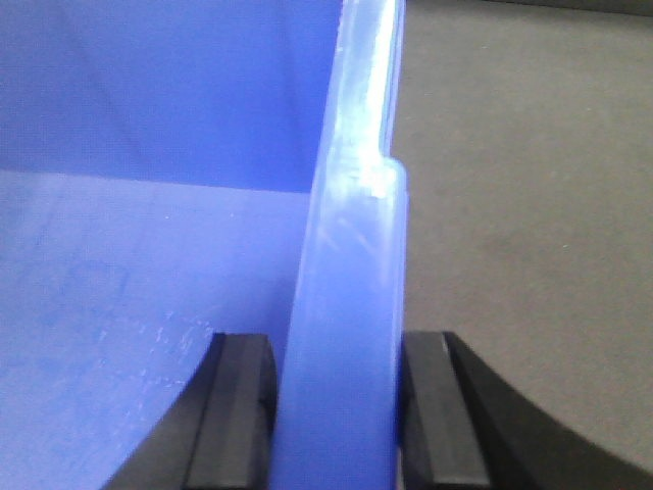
At what distance from the camera does the surface at (x=109, y=268) appear, in cm?
30.4 cm.
Compared to the surface at (x=489, y=461), how much farther from the lens is the surface at (x=427, y=259), in cm?
46.9 cm.
What is the distance between the camera and the surface at (x=621, y=47), in cm?
75.9 cm.
Is the surface at (x=24, y=423) at less than 11 cm from the camera?
No.
Determine whether the surface at (x=465, y=98) is located at a distance greater than 30 cm from the camera.
Yes.
Work out how far the surface at (x=341, y=315) is from the camera's viewpoint. Measure in cm.
10.8 cm.
Straight-line distance, the surface at (x=109, y=268) to the surface at (x=427, y=259), in cm?
33.8 cm.
